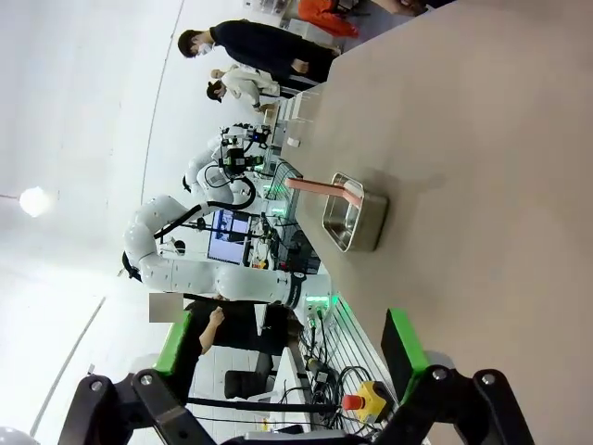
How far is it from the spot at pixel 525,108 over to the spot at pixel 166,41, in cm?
Approx. 503.1 cm
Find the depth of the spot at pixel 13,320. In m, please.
Approx. 2.692 m
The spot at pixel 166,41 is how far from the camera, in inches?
Approx. 159.9 in
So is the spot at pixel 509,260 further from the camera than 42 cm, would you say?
No
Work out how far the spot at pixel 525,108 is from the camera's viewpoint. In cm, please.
Approx. 29.2 cm
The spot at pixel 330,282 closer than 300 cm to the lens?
Yes
